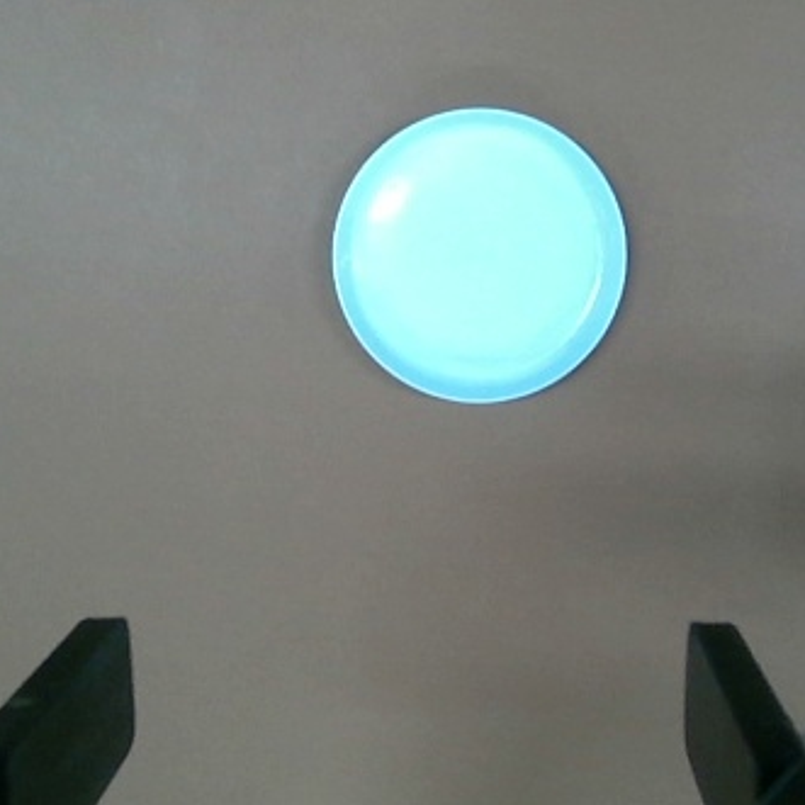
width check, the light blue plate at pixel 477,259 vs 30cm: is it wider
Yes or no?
no
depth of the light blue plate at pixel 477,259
60.7cm
